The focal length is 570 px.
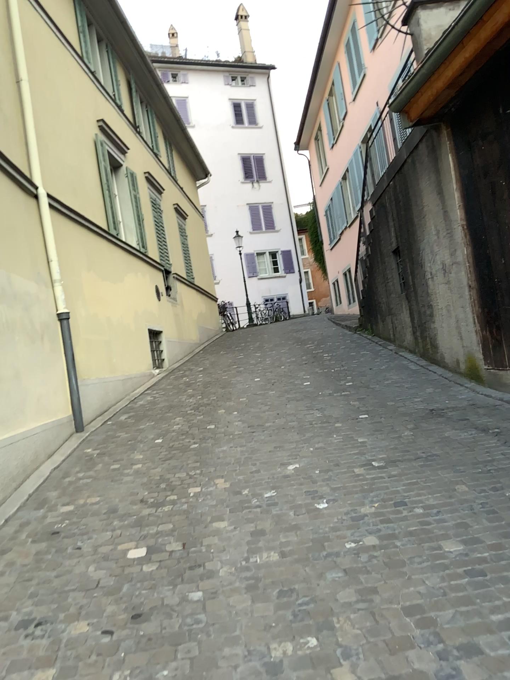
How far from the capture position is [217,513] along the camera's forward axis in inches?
145

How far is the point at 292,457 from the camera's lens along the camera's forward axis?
4.72 m

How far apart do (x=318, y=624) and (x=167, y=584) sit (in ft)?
2.81

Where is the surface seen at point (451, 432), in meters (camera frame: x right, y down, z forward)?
(1.68, 0.82, 4.88)

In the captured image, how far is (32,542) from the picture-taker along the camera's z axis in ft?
11.7

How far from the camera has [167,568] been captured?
301cm

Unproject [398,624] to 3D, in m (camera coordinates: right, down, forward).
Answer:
(0.57, 1.15, 2.28)

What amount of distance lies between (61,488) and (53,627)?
2035 millimetres

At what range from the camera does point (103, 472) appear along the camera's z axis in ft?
15.8

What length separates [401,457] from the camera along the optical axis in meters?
4.39

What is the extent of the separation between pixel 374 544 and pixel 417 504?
58cm

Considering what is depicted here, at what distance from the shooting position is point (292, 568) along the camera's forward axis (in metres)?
2.85

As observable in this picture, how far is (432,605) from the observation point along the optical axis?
2379 mm

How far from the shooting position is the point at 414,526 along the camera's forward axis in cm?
315

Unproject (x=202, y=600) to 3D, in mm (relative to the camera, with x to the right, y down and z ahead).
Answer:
(-253, 1225, 2648)
